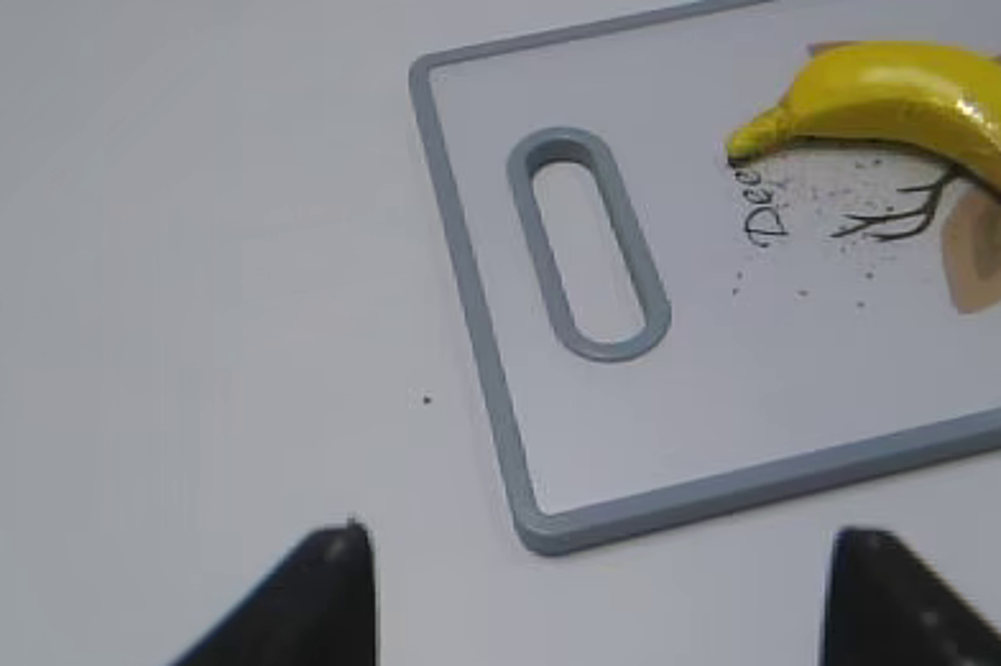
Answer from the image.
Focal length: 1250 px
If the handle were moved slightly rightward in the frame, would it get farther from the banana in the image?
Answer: No.
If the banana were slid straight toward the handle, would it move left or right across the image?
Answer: Left.
